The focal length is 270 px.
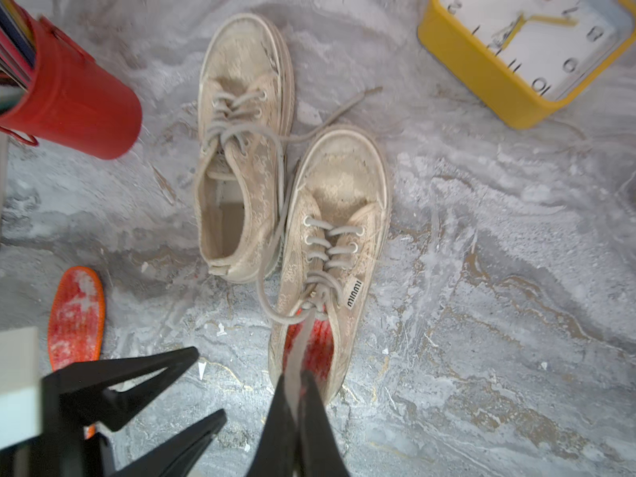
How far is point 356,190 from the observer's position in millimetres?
242

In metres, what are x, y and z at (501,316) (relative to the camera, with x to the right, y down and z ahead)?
(0.176, 0.070, 0.275)

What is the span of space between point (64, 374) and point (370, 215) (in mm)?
235

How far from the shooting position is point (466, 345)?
0.278m

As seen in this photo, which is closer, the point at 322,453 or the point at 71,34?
the point at 322,453

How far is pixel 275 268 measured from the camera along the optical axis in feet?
0.929

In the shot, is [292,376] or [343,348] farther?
[343,348]

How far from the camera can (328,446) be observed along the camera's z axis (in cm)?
6.4

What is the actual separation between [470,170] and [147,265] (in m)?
0.372

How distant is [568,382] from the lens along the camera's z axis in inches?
10.64

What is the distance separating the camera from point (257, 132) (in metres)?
0.219

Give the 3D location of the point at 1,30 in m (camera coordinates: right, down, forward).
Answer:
(-0.234, -0.144, 0.176)

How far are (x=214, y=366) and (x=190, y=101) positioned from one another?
0.292 metres

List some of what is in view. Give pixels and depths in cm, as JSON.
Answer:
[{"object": "shoe", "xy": [327, 248], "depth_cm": 22.8}, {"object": "loose insole", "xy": [76, 314], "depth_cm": 30.7}]

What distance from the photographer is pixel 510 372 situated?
0.274 m

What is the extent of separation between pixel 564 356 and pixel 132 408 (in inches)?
14.71

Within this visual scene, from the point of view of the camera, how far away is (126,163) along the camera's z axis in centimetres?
31.3

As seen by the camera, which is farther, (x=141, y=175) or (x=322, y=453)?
(x=141, y=175)
